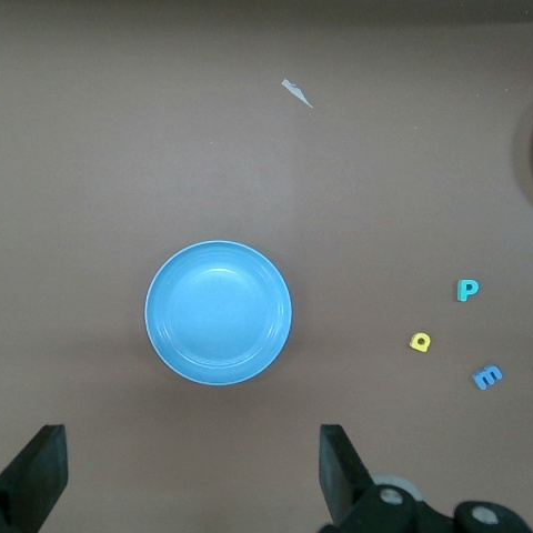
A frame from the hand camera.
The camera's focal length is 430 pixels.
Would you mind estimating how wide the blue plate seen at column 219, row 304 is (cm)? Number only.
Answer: 20
